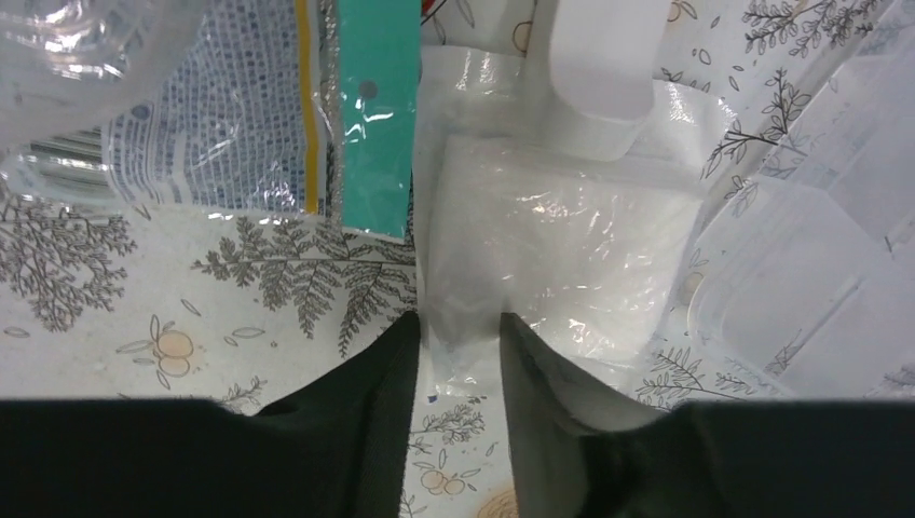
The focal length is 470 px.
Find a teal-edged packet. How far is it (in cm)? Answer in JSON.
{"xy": [376, 37], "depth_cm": 10.9}
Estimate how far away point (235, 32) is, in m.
0.104
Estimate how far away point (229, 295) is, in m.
0.140
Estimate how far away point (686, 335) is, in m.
0.180
